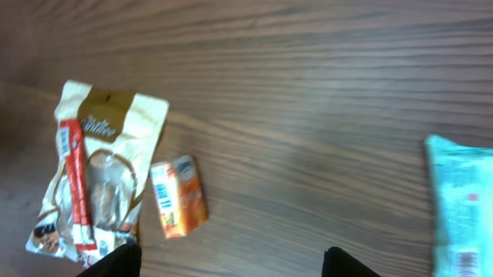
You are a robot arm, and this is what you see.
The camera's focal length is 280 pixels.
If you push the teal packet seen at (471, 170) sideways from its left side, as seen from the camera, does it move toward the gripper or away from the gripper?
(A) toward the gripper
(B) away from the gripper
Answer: B
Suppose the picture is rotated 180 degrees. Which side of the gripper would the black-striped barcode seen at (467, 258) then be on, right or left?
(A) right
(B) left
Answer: B
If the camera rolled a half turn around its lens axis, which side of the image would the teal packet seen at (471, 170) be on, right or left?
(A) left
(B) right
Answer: A
